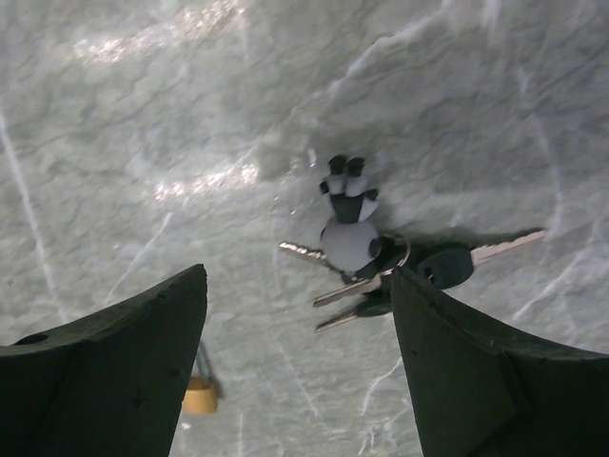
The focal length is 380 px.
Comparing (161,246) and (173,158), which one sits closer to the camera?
(173,158)

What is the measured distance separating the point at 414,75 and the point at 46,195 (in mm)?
199

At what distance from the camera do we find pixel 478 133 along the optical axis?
0.522 feet

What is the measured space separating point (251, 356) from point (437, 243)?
14.6 centimetres

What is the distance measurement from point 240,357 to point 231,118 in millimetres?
164

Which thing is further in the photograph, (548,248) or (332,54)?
(548,248)

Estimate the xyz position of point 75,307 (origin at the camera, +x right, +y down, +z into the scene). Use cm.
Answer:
(-15.8, 5.5, 24.9)

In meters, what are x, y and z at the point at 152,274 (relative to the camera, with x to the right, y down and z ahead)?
(-0.095, 0.029, 0.224)

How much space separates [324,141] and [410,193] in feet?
0.157

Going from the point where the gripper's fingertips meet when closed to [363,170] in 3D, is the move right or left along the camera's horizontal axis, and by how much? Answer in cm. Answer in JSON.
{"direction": "right", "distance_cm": 3.0}

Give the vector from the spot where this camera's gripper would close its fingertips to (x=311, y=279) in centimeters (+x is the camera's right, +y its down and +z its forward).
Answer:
(0.5, 1.1, 6.2)

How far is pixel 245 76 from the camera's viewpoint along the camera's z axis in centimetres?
15.8

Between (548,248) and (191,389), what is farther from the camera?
(191,389)

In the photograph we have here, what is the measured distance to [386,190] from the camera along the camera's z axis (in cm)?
17.8

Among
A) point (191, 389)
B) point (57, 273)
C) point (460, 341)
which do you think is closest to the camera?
point (460, 341)

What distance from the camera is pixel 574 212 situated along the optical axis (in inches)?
6.79

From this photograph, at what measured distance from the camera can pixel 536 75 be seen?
0.145m

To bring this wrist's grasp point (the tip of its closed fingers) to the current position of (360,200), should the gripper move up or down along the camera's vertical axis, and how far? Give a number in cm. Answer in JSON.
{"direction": "up", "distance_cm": 3.0}

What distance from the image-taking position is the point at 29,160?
0.192m

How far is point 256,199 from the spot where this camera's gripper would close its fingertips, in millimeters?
56

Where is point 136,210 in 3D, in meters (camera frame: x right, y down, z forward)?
(-0.094, -0.008, 0.201)

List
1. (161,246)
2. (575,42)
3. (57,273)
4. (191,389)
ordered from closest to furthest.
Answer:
(575,42) → (161,246) → (57,273) → (191,389)

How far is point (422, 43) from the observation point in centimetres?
14.4

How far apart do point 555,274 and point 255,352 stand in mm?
184

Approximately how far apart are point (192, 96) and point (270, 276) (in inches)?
4.07

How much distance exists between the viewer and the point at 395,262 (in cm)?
18.2

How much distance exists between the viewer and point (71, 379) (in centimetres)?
6.6
